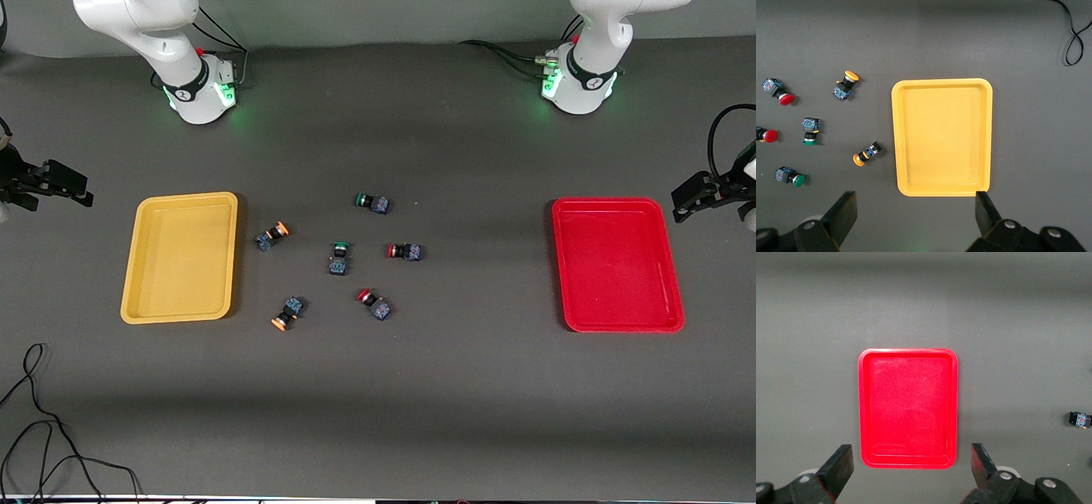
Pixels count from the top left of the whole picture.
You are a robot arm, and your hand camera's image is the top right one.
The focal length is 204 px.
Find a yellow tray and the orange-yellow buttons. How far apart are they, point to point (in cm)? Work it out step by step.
Yellow tray: pixel (942, 136), depth ≈ 57.9 cm
Orange-yellow buttons: pixel (845, 85), depth ≈ 54.7 cm
Gap in the image plane ≈ 29.9 cm
Depth gap = 57.9 - 54.7 = 3.2 cm
Total distance = sqrt(gap in the image plane^2 + depth gap^2) = sqrt(29.9^2 + 3.2^2) = 30.1 cm
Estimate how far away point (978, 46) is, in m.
0.53
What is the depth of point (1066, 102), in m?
0.54
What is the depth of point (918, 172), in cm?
60.7
